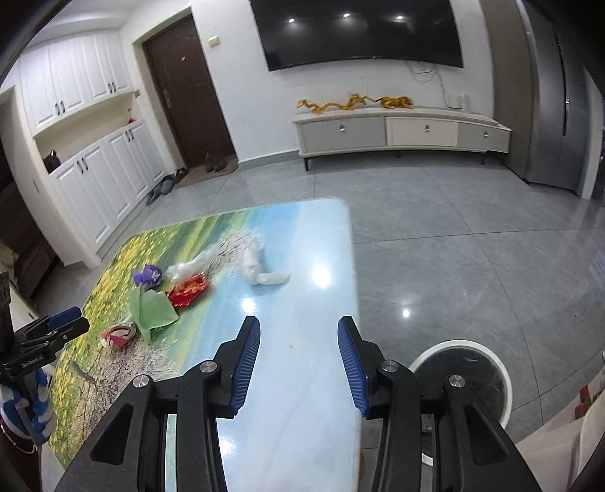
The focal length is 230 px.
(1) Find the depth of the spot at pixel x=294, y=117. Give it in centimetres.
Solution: 146.8 cm
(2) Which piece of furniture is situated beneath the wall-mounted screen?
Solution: A long, low cabinet with drawers.
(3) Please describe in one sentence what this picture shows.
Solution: The picture shows an indoor room in which black gripper jaws extend over a table with a colourful printed surface and several crumpled items, with white cabinets, a dark door and a wall-mounted screen in the background.
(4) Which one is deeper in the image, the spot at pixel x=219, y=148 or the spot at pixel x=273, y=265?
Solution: the spot at pixel x=219, y=148
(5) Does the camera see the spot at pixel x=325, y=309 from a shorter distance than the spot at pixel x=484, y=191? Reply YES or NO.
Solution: YES
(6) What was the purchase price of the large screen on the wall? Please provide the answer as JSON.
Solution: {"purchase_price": null, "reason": "The price cannot be determined from the photo."}
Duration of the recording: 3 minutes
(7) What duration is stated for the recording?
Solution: The stated duration of the recording is 3 minutes.
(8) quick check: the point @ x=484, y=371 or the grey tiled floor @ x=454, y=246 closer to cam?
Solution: the point @ x=484, y=371
